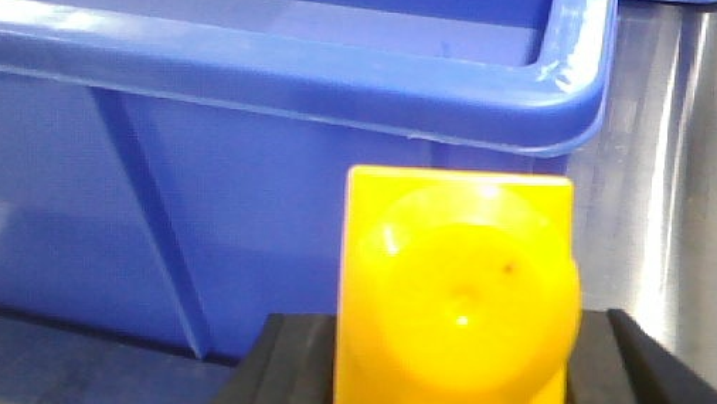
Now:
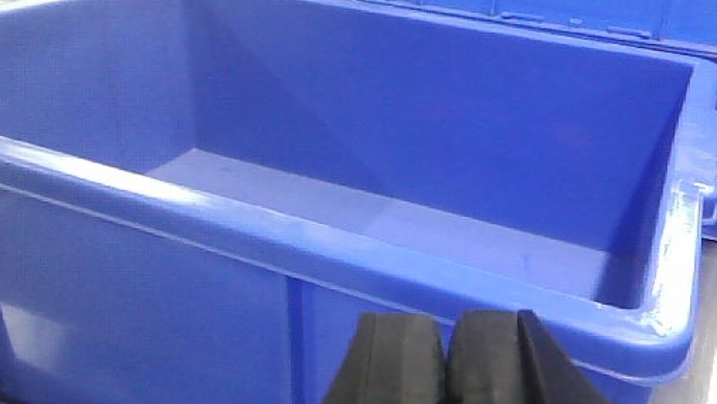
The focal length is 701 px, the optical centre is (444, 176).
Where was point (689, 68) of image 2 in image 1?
out of view
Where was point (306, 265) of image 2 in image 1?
[115, 69]
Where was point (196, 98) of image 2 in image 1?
out of view
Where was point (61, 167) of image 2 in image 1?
out of view
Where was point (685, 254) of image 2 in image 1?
out of view
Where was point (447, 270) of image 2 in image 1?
[293, 49]
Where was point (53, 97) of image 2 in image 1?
out of view
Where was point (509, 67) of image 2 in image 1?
out of view
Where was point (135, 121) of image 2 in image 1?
out of view
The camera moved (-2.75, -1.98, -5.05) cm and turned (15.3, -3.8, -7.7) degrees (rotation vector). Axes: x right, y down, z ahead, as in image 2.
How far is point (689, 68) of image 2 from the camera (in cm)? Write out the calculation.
Same point in image 1: out of view, so can't triangulate
Depth by eye ≈ 49.9 cm
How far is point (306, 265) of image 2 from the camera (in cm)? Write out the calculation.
Same point in image 1: (115, 69)
Lens distortion: small
With the camera's turn undone = (115, 69) rotated by (-15.3, 3.8, 7.7) degrees = (178, 219)
Disparity in x = 178 - 306 = -128 px
Pixels from centre = 178 - 444 = -266 px
Depth = (focal length * move right - pixels from centre * move ahead) / disparity = (701 * (-2.75) - (-266) * (-5.05)) / (-128) = (-1927.75 - 1343.3) / (-128) = -3271.05 / (-128) = 25.6 cm
